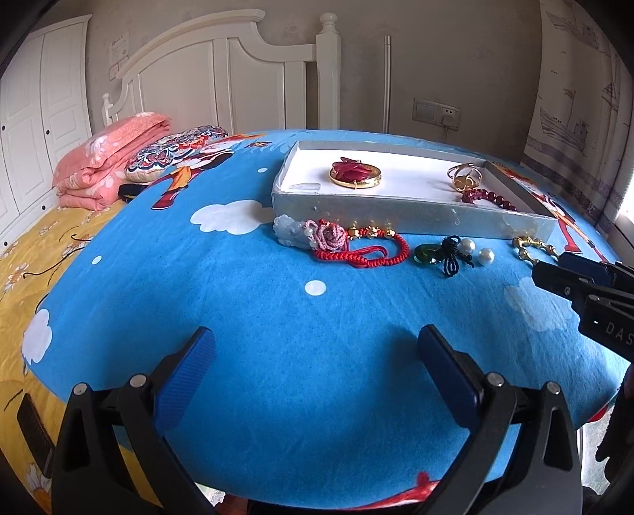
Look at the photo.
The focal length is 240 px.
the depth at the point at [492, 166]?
Looks like 277 millimeters.
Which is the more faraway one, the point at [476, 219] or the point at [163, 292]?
Probably the point at [476, 219].
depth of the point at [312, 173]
274 millimeters or so.
